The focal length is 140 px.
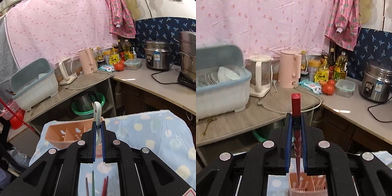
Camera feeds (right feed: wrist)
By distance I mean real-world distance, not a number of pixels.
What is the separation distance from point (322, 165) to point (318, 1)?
4.259 ft

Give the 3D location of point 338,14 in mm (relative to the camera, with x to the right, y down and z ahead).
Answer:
(368, -686, 988)

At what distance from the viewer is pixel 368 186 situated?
49mm

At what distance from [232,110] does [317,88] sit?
0.599 meters

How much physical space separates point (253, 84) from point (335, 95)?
56.9cm

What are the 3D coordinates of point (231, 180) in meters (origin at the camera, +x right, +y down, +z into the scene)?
(-0.032, 0.043, 0.059)

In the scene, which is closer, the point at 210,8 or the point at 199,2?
the point at 199,2

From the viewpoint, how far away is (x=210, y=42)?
0.652 meters

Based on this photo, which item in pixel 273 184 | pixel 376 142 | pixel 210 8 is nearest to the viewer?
pixel 273 184

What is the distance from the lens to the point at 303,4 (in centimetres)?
92.4

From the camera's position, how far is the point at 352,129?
0.904 metres

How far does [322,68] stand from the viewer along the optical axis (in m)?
1.087

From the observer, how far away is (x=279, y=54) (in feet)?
3.292

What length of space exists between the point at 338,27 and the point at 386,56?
19.12 inches

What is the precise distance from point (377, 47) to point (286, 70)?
0.814 metres

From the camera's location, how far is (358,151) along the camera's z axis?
0.985 meters

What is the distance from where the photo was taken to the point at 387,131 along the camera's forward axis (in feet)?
2.160

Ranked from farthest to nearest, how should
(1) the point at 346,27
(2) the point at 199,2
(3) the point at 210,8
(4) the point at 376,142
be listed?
(1) the point at 346,27
(4) the point at 376,142
(3) the point at 210,8
(2) the point at 199,2

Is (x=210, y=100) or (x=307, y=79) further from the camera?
(x=307, y=79)

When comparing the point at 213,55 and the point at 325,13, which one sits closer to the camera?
the point at 213,55

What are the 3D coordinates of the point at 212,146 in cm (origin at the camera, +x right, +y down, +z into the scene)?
(-42.1, 26.4, 62.4)

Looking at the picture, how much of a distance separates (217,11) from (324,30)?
929 mm

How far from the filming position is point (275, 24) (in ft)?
2.823
